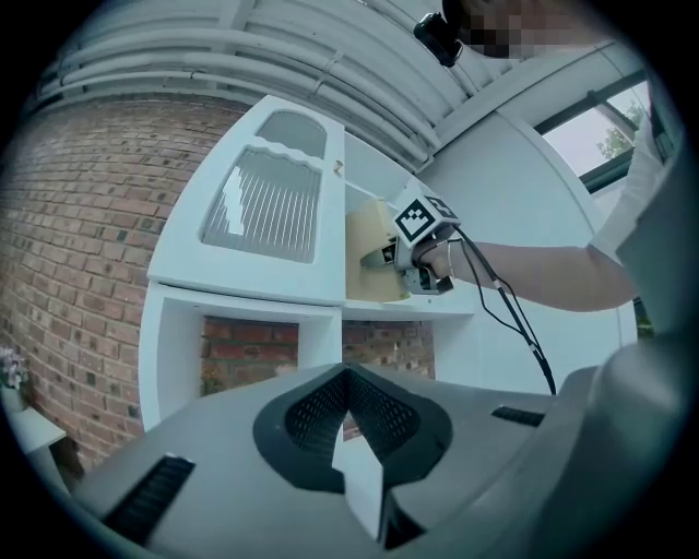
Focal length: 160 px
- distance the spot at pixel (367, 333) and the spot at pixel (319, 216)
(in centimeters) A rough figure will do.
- They're about 54 centimeters apart.
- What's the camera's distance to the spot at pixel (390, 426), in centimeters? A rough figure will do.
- The depth is 6 centimeters.
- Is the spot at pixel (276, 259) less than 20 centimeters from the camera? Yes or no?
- no
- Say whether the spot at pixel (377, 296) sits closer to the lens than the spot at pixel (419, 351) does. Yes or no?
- yes
